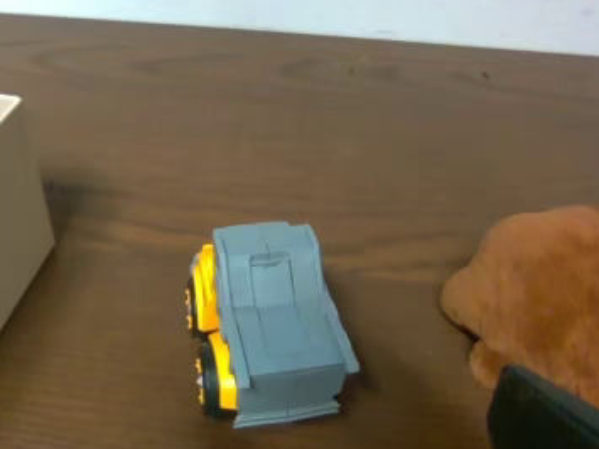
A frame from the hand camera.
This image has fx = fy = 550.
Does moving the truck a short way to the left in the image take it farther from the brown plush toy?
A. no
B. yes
B
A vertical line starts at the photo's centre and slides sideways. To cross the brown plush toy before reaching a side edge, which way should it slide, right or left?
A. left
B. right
B
